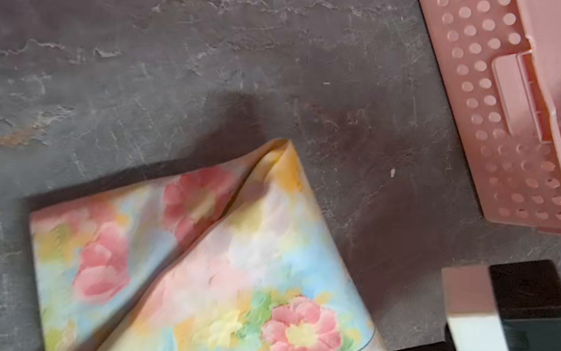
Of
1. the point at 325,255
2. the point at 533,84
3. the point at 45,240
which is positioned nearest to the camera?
the point at 45,240

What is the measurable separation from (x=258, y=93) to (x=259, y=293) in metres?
0.13

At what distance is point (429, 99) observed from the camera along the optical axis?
16.13 inches

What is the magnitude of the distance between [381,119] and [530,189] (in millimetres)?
148

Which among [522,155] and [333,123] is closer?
[333,123]

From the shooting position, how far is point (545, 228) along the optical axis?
0.42m

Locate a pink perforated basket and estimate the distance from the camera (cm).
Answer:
(558,56), 56.7 cm

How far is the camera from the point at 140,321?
198 mm

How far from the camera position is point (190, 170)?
0.25 m

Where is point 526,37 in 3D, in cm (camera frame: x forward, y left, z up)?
(34.4, -17.8, 9.7)

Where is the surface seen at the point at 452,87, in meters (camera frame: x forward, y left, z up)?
(0.415, -0.154, 0.077)

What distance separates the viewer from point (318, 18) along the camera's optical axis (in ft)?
1.07

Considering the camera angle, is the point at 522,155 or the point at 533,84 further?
the point at 522,155

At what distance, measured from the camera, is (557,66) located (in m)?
0.56

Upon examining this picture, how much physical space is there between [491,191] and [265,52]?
27.0 cm

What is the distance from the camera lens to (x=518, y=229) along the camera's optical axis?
501 millimetres

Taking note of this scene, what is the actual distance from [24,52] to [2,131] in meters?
0.04

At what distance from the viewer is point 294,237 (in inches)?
9.16
